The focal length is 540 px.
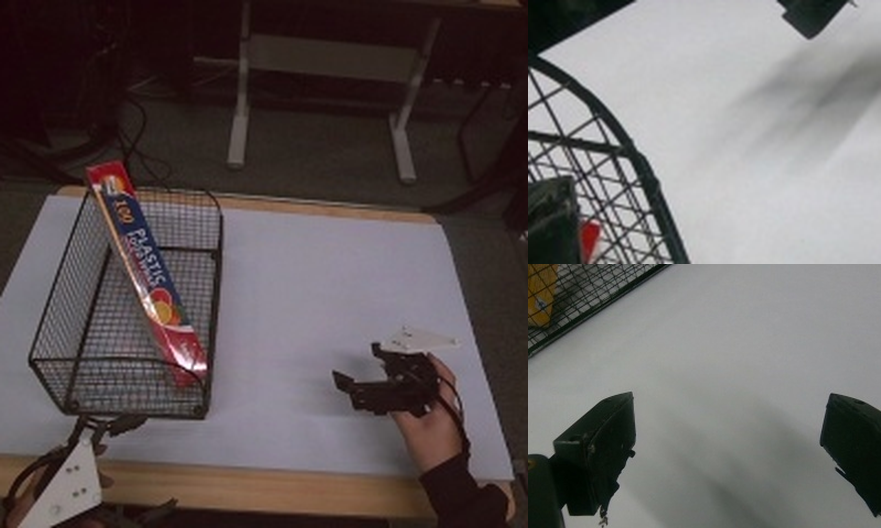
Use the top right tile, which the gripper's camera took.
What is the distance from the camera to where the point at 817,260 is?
10.18 inches

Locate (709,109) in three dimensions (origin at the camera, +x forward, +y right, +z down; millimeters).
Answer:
(432, 5, -17)

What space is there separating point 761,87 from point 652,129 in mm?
94

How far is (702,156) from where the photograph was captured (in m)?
0.373

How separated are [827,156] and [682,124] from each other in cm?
12.9

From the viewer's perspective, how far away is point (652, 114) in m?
0.449

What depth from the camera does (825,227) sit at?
27.7 cm

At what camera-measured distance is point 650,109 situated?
45.7 centimetres

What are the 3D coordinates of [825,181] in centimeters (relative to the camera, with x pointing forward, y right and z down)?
(31.3, 7.2, 2.9)

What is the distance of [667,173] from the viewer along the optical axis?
36.5cm

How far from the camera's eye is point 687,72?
50.8 cm

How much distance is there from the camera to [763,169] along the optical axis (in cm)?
34.2

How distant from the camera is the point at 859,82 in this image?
1.353 ft

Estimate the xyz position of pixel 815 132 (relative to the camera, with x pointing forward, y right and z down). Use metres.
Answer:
(0.364, 0.077, 0.000)
